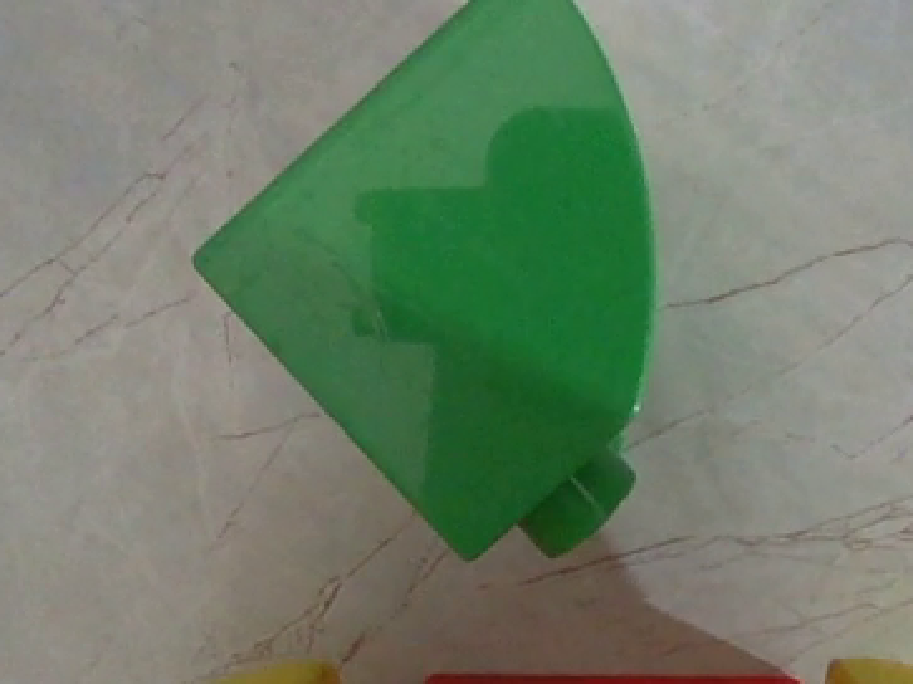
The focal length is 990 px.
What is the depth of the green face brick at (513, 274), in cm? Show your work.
True span ~ 2.7 cm
Opposite edges: (360, 105), (634, 406)
Span in pixels = sqrt((634 - 360)**2 + (406 - 105)**2) = 407 px
Depth = focal length * true span / span in pixels = 990 * 2.7 / 407 = 6.6 cm
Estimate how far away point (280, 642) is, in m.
0.100
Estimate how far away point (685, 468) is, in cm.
9.9
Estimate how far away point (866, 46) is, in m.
0.096
